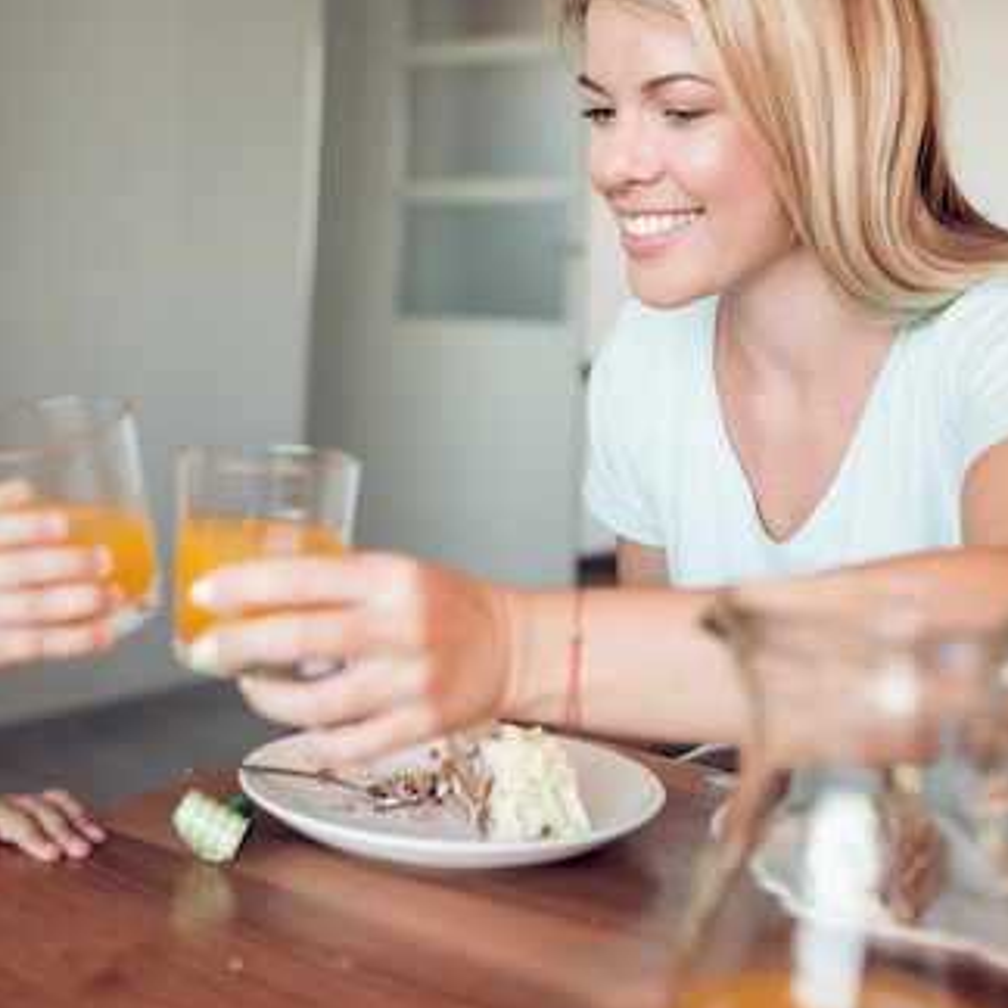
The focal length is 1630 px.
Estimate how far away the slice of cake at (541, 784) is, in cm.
108.2
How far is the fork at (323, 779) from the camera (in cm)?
117.7
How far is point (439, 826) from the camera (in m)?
1.119
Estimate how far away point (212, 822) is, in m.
1.058
